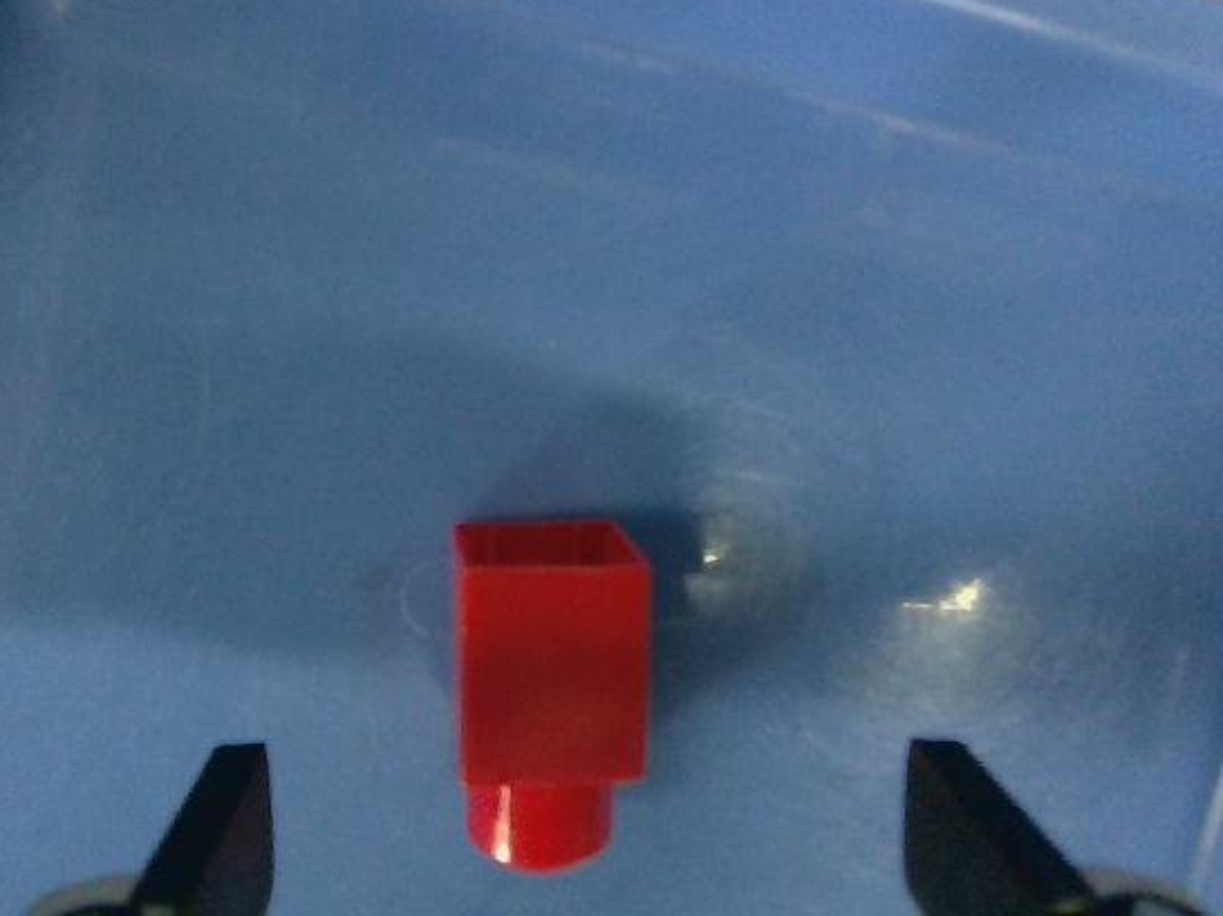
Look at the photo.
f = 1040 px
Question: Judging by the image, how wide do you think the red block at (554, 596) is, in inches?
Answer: Looks like 1.2 in.

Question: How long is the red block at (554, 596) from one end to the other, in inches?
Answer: About 2.4 in.

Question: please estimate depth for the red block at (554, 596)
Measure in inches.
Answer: About 6.8 in.

